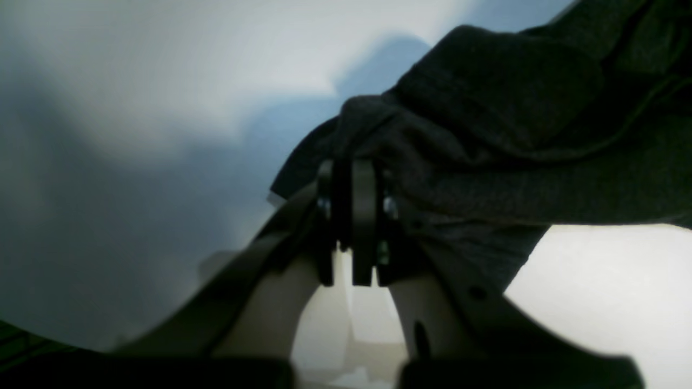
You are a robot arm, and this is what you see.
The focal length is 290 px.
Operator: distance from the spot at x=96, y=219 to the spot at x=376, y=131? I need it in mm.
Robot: It comes to 171 millimetres.
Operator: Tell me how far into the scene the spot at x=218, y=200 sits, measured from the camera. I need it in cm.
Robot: Roughly 16.4 centimetres from the viewpoint.
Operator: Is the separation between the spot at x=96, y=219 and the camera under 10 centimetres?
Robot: no
